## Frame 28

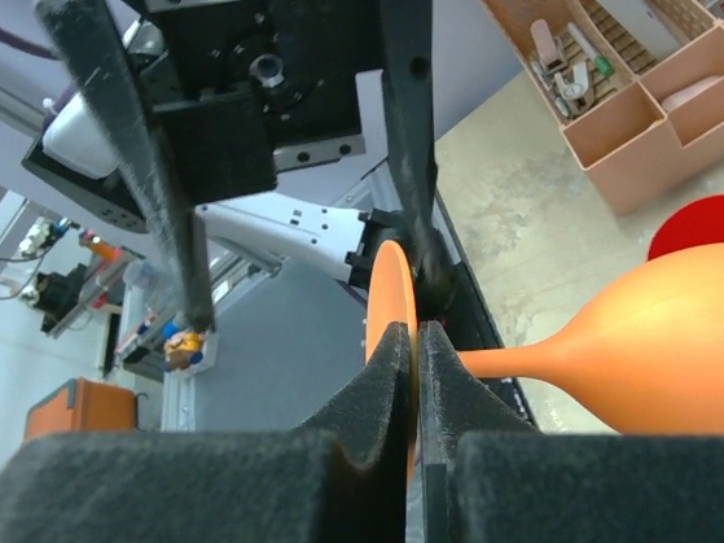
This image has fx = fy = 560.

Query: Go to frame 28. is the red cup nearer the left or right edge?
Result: right
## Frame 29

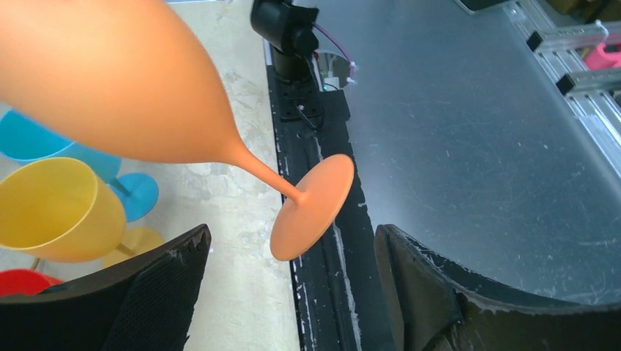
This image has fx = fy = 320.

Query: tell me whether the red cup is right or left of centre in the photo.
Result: left
